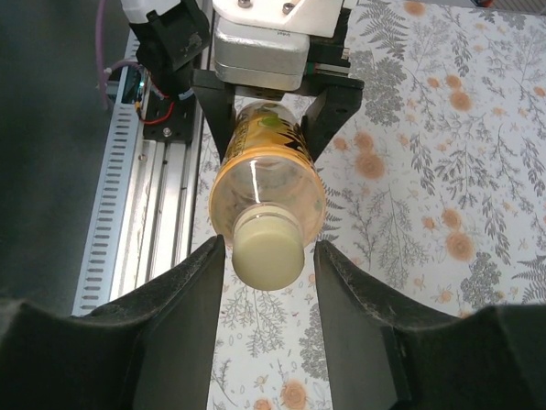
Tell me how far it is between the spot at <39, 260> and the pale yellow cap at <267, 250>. 42.3 centimetres
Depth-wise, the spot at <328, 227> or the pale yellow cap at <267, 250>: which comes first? The pale yellow cap at <267, 250>
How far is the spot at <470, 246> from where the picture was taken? 52.0 centimetres
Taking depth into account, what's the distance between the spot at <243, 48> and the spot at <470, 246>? 48.8 centimetres
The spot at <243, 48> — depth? 15.6 centimetres
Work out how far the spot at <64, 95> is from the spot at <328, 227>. 43.6 centimetres
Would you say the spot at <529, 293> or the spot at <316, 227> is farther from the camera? The spot at <529, 293>
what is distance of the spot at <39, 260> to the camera 44.7 centimetres
